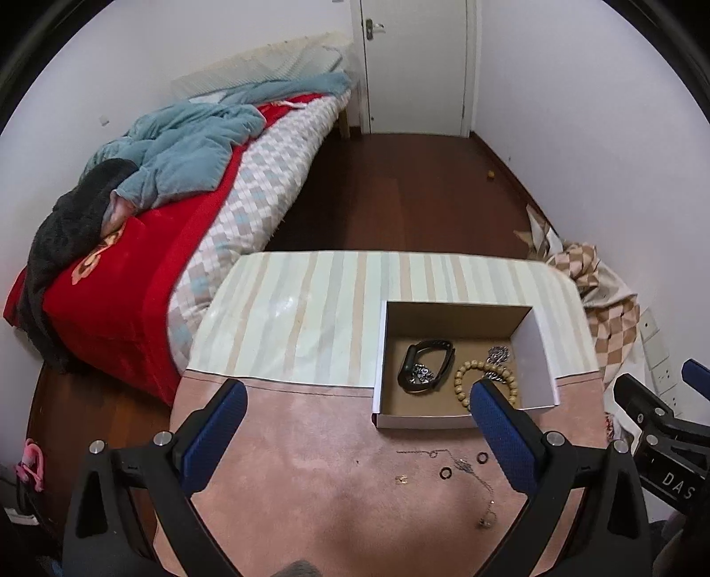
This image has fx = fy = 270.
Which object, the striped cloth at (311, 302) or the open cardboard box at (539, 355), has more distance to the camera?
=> the striped cloth
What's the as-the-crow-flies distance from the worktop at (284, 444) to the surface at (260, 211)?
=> around 0.467 m
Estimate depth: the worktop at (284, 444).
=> around 0.265 m
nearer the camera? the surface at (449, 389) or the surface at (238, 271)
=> the surface at (449, 389)
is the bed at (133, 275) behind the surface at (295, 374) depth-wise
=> yes
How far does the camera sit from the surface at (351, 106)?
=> around 1.818 m
